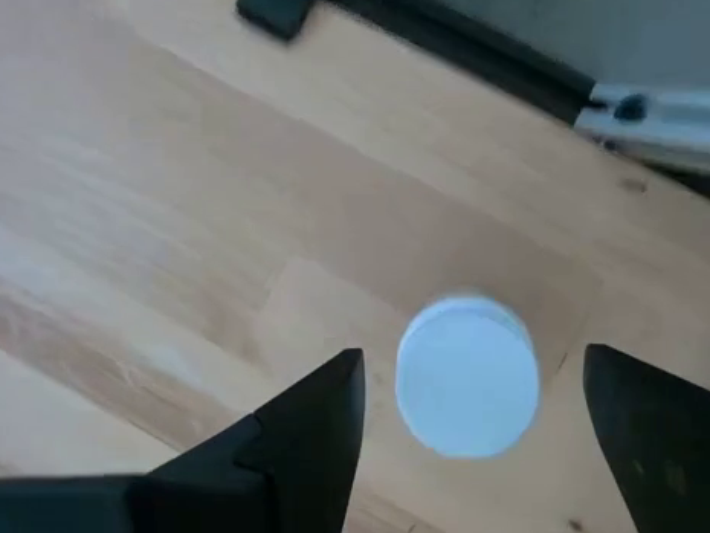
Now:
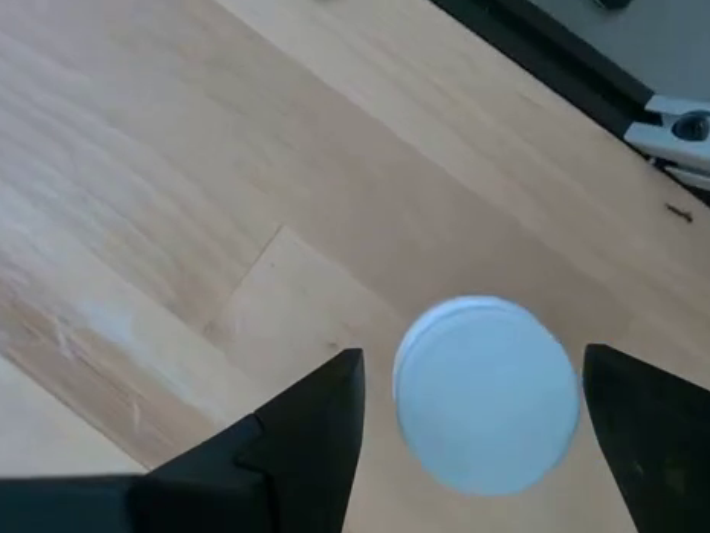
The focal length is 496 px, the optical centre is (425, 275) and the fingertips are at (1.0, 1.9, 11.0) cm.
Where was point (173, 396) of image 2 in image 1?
[223, 410]
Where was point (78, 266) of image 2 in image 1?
[128, 313]
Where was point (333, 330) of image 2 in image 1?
[344, 336]
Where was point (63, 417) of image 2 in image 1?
[141, 439]
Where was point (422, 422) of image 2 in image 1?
[415, 406]
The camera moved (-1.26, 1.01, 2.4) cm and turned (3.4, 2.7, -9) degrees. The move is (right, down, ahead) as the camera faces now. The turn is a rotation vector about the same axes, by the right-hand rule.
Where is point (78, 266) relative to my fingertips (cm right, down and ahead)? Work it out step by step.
In image 1: (128, 313)
Lens distortion: small
Corrected for the turn = (128, 313) rotated by (-3.4, -2.7, 9) degrees = (89, 294)
Shift in y = 294 - 266 = 28 px
Pixels from centre = 294 - 275 = 19 px
Depth = (focal length × move down - pixels from centre × move ahead) / shift = (496 × 1.01 - 19 × 2.4) / 28 = (500.96 - 45.6) / 28 = 455.36 / 28 = 16.3 cm
Right of the camera ≈ -11.6 cm
Down from the camera ≈ -0.3 cm
Offset = (right, down, depth) - fingertips = (-11.6, -0.3, 16.3) - (1.0, 1.9, 11.0) = (-12.6, -2.2, 5.3) cm
Between the fingers? no
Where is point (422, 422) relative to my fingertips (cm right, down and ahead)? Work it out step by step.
In image 1: (415, 406)
Lens distortion: small
Corrected for the turn = (415, 406) rotated by (-3.4, -2.7, 9) degrees = (368, 433)
Shift in x = 368 - 422 = -54 px
Pixels from centre = 368 - 425 = -57 px
Depth = (focal length × move right - pixels from centre × move ahead) / shift = (496 × (-1.26) - (-57) × 2.4) / (-54) = (-624.96 - (-136.8)) / (-54) = -488.16 / (-54) = 9.0 cm
Right of the camera = (x - centre x) × depth / focal length = (422 - 425) × 9.0 / 496 = -0.1 cm
Down from the camera = (y - centre y) × depth / focal length = (422 - 275) × 9.0 / 496 = 2.7 cm
Offset = (right, down, depth) - fingertips = (-0.1, 2.7, 9.0) - (1.0, 1.9, 11.0) = (-1.1, 0.8, -2.0) cm
Between the fingers? yes
